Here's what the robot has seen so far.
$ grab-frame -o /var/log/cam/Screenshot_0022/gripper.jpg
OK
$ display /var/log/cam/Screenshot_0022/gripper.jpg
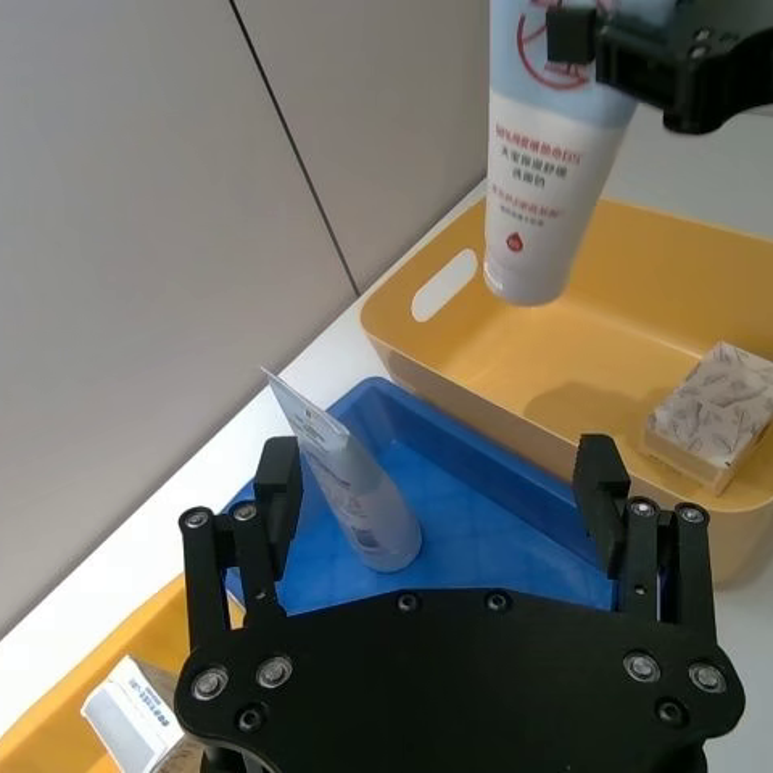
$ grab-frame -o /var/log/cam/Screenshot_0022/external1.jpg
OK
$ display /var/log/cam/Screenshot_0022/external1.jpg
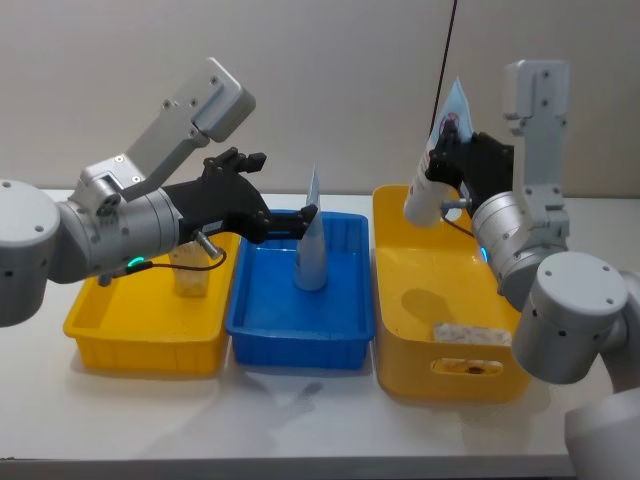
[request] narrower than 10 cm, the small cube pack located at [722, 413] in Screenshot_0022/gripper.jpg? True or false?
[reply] true
